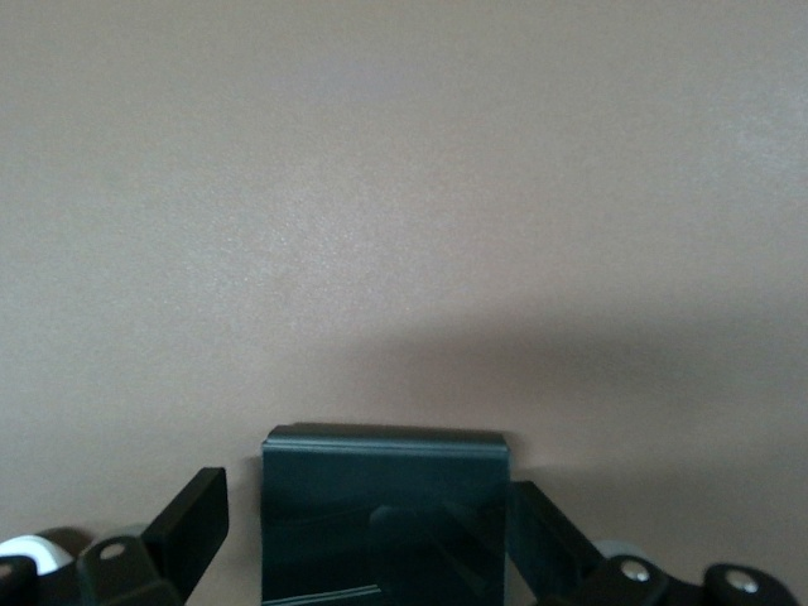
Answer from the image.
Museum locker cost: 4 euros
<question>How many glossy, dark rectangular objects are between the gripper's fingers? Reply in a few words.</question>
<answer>Just one</answer>
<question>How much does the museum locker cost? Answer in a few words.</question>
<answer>4 euros</answer>
<question>What is the distance between the camera and the spot at (381, 516) (m)? Roughly is fine. Leave out the unit.</question>
<answer>0.14</answer>
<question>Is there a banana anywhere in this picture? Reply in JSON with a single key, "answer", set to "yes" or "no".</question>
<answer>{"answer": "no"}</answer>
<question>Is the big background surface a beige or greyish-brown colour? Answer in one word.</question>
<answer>Yes</answer>
